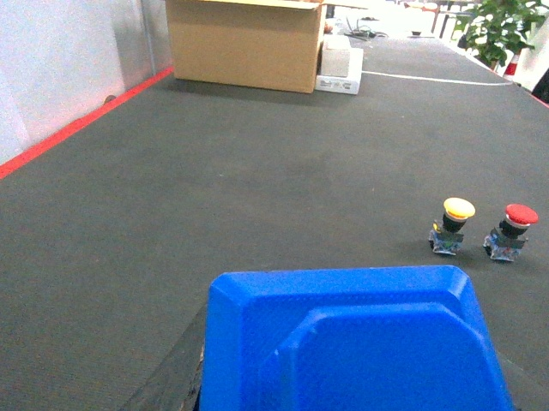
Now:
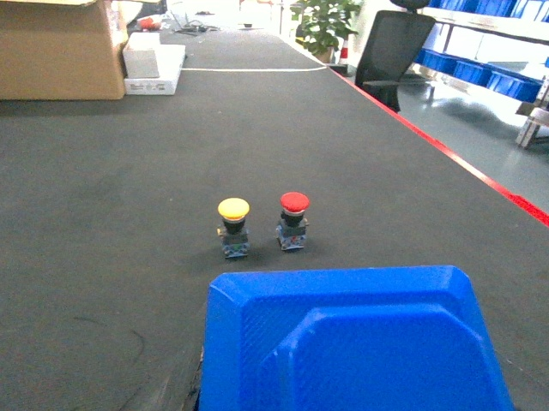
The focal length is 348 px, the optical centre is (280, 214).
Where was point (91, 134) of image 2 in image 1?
[293, 121]
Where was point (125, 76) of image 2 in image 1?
[318, 73]
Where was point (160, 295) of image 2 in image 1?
hidden
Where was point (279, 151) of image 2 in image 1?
[470, 162]
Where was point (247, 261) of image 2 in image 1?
[456, 260]
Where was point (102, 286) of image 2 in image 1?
[327, 250]
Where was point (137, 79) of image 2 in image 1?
[328, 76]
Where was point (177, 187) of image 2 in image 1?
[376, 180]
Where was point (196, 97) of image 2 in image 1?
[378, 99]
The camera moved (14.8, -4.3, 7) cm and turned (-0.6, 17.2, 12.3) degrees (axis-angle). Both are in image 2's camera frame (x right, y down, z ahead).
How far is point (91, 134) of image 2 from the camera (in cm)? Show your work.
Same point in image 1: (293, 121)
Lens distortion: small
With the camera's turn undone = (293, 121) rotated by (0.6, -17.2, -12.3) degrees = (165, 124)
Shift in x = 165 - 91 = 74 px
Pixels from centre = 165 - 280 = -115 px
Depth = (focal length * move right - pixels from centre * move ahead) / shift = (348 * 14.8 - (-115) * 7) / 74 = (5150.4 - (-805)) / 74 = 5955.4 / 74 = 80.5 cm
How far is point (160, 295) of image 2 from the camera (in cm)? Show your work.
Same point in image 1: hidden, so can't triangulate
Depth by eye: about 41.9 cm
